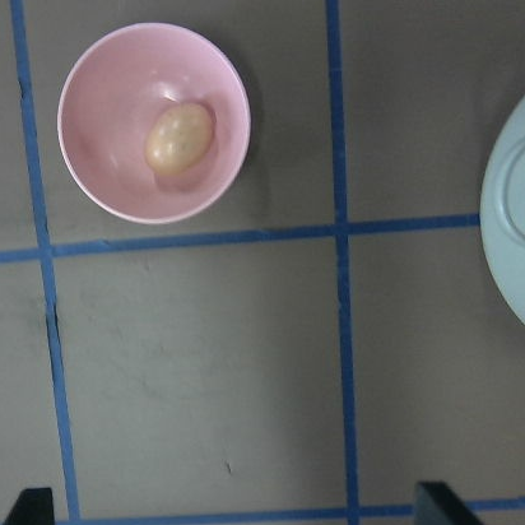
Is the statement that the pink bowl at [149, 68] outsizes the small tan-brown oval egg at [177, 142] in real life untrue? No
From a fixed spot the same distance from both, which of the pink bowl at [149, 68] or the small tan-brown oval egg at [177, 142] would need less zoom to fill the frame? The pink bowl
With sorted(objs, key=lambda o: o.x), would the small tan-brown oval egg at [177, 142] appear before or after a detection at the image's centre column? Before
